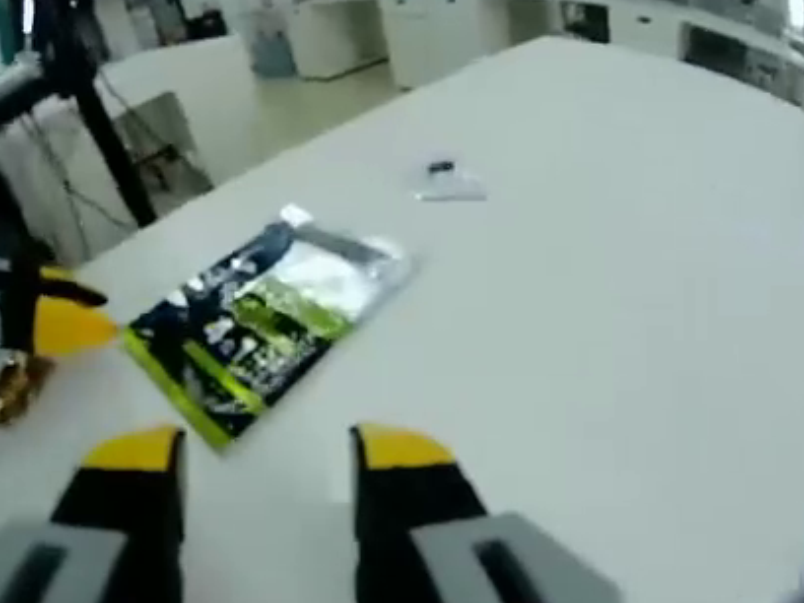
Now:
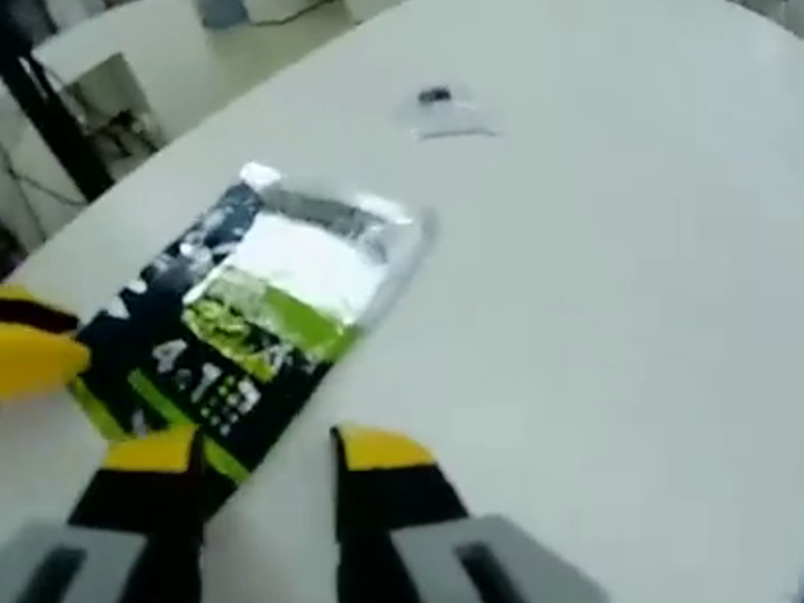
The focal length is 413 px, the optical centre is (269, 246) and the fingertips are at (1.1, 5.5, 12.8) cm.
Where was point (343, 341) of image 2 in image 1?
[343, 330]
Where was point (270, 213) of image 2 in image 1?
[303, 242]
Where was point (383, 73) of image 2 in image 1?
[406, 144]
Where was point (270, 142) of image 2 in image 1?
[303, 192]
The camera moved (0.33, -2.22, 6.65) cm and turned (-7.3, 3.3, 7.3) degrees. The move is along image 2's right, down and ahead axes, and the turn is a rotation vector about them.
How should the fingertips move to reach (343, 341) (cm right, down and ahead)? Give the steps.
In image 1: (343, 330)
Lens distortion: small
Without the rotation = (343, 330) rotated by (7.3, -3.3, -7.3) degrees = (324, 268)
Shift in y = 268 − 341 = -73 px
Pixels from centre = 268 − 246 = 22 px
Depth = (focal length × move down − pixels from centre × move ahead) ÷ shift = (413 × (-2.22) − 22 × 6.65) ÷ (-73) = (-916.86 − 146.3) ÷ (-73) = -1063.16 ÷ (-73) = 14.6 cm
Right of the camera ≈ 2.7 cm
Down from the camera ≈ 3.5 cm
From the fingertips = (right, down, depth) − fingertips = (2.7, 3.5, 14.6) − (1.1, 5.5, 12.8) = (1.6, -2.0, 1.8) cm
Between the fingers? no
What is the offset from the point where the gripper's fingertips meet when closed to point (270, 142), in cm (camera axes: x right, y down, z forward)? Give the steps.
In image 1: (303, 192)
Lens distortion: small
Without the rotation = (303, 192) rotated by (7.3, -3.3, -7.3) degrees = (269, 135)
Shift in y = 135 − 142 = -7 px, too small to triangulate
Depth by eye ≈ 26.6 cm
Right of the camera = (x − centre x) × depth ÷ focal length = (270 − 269) × 26.6 ÷ 413 = 0.1 cm
Down from the camera = (y − centre y) × depth ÷ focal length = (142 − 246) × 26.6 ÷ 413 = -6.7 cm
From the fingertips = (right, down, depth) − fingertips = (0.1, -6.7, 26.6) − (1.1, 5.5, 12.8) = (-1.0, -12.2, 13.8) cm
Between the fingers? no
